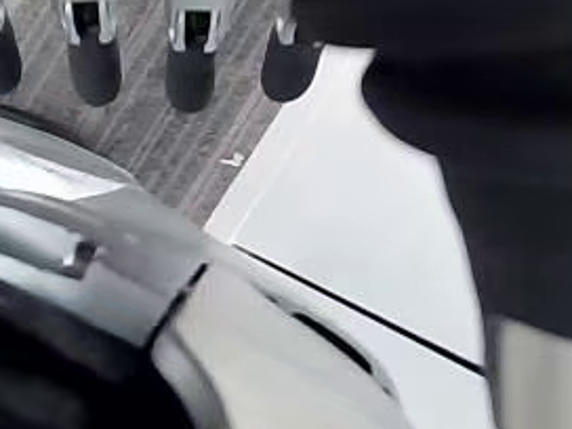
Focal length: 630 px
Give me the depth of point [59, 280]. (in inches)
Approx. 3.8 inches
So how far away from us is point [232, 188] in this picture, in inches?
Approx. 25.2 inches
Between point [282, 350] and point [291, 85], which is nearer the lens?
Point [282, 350]
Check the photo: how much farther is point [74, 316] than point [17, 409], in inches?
Approx. 0.8 inches
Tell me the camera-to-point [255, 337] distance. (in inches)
Approx. 3.7 inches
